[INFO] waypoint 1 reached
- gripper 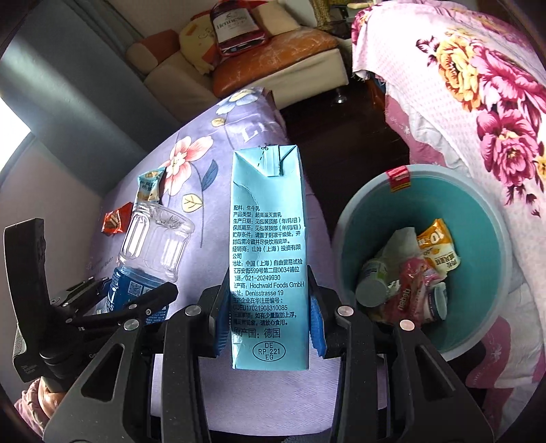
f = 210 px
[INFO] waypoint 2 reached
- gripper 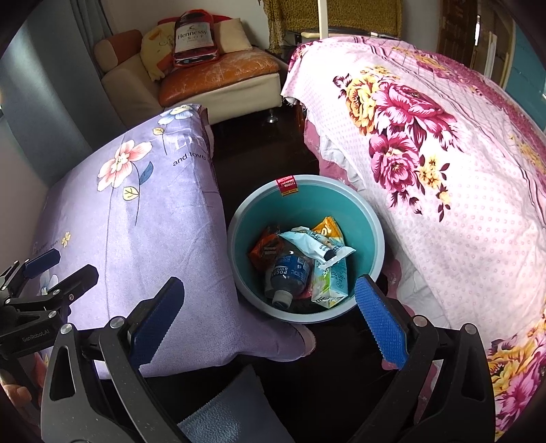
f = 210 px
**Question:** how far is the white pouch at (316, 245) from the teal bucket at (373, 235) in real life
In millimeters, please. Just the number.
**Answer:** 94

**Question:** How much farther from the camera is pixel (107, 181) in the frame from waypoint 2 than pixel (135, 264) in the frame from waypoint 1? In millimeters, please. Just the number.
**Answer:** 205

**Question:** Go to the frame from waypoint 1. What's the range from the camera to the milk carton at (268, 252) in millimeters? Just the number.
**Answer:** 100

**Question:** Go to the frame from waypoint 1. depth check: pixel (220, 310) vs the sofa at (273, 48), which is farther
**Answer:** sofa at (273, 48)

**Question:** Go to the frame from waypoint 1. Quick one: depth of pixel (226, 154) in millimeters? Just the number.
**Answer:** 313

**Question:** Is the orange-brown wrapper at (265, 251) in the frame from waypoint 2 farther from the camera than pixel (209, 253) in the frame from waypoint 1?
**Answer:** yes

